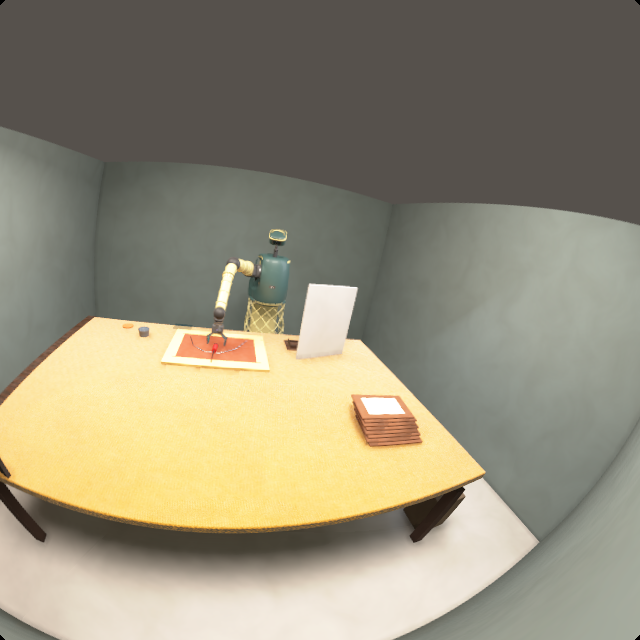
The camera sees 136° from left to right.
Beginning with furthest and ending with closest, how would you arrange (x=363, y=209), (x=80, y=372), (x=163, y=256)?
(x=363, y=209)
(x=163, y=256)
(x=80, y=372)

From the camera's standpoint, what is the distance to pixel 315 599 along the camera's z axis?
2.902ft

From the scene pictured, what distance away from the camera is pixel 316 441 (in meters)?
1.201

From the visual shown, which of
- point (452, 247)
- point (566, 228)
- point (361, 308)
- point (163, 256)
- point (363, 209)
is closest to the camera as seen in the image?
point (566, 228)

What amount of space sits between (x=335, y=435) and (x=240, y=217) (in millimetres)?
3099

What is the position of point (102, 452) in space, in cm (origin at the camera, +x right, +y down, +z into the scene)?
(-89.2, 54.3, 76.1)

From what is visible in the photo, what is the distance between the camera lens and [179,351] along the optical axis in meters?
1.664

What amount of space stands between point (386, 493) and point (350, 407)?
62.7 centimetres

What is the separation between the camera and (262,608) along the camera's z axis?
2.568 ft

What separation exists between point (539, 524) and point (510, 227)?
8.412 ft

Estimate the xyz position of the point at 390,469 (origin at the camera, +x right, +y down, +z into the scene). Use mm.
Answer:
(324, 686, 1084)

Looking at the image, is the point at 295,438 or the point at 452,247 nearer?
the point at 295,438

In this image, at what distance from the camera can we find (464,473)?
3.521 feet

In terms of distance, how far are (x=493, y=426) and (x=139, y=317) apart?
4580mm

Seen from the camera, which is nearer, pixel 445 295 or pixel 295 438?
pixel 295 438

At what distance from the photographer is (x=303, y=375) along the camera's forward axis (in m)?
1.784

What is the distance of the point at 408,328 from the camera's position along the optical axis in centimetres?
336.1

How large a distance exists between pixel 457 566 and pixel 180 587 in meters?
1.663

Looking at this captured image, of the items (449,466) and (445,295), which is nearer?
(449,466)

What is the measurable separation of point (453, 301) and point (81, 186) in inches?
181.81

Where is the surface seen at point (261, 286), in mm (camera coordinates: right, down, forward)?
(-568, -326, 2575)

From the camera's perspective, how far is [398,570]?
109.0 centimetres

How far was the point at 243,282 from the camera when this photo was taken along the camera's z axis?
369.9 cm
